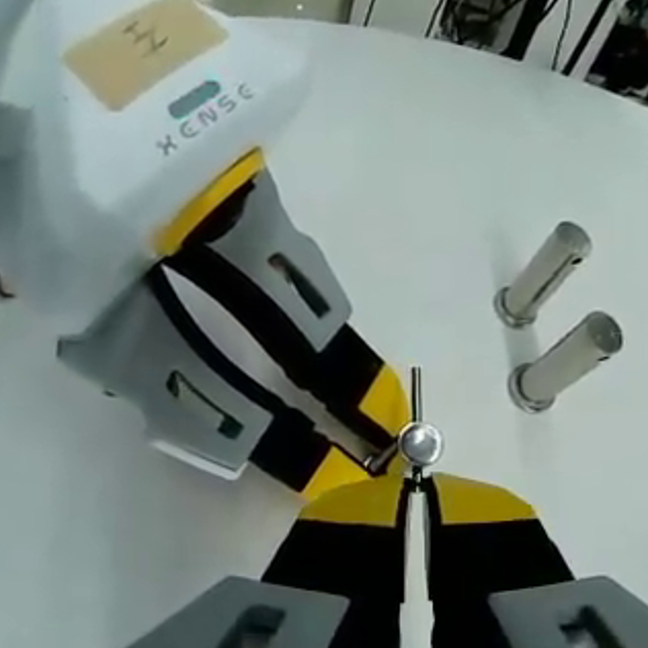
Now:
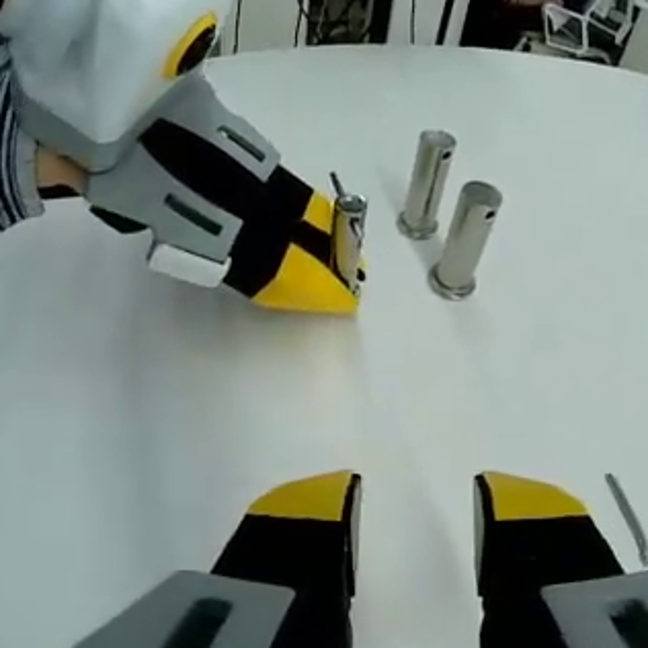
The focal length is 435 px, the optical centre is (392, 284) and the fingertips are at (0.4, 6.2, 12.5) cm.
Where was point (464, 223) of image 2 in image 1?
[570, 345]
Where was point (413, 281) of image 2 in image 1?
[495, 377]
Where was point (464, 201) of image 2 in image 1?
[581, 330]
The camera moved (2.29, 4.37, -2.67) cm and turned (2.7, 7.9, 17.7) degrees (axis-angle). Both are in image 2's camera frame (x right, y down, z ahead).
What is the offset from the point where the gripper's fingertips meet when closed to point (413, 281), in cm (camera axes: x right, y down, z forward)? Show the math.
In image 1: (495, 377)
Lens distortion: small
Corrected for the turn = (495, 377) rotated by (-2.7, -7.9, -17.7) degrees = (461, 369)
Disparity in y = 369 - 281 = 88 px
Pixels from centre = 369 - 284 = 85 px
Depth = (focal length * move down - pixels from centre * move ahead) / disparity = (435 * 4.37 - 85 * (-2.67)) / 88 = (1900.95 - (-226.95)) / 88 = 2127.9 / 88 = 24.2 cm
Right of the camera = (x - centre x) * depth / focal length = (413 - 392) * 24.2 / 435 = 1.2 cm
Down from the camera = (y - centre y) * depth / focal length = (281 - 284) * 24.2 / 435 = -0.2 cm
Offset = (right, down, depth) - fingertips = (1.2, -0.2, 24.2) - (0.4, 6.2, 12.5) = (0.8, -6.4, 11.7) cm
Is that point where the fingertips would close? no
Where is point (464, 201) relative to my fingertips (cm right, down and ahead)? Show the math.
In image 1: (581, 330)
Lens distortion: noticeable, but triangulation still works here
Corrected for the turn = (581, 330) rotated by (-2.7, -7.9, -17.7) degrees = (522, 300)
Disparity in y = 300 - 201 = 99 px
Pixels from centre = 300 - 284 = 16 px
Depth = (focal length * move down - pixels from centre * move ahead) / disparity = (435 * 4.37 - 16 * (-2.67)) / 99 = (1900.95 - (-42.72)) / 99 = 1943.67 / 99 = 19.6 cm
Right of the camera = (x - centre x) * depth / focal length = (464 - 392) * 19.6 / 435 = 3.2 cm
Down from the camera = (y - centre y) * depth / focal length = (201 - 284) * 19.6 / 435 = -3.7 cm
Offset = (right, down, depth) - fingertips = (3.2, -3.7, 19.6) - (0.4, 6.2, 12.5) = (2.8, -9.9, 7.1) cm
Is that point where the fingertips would close? no
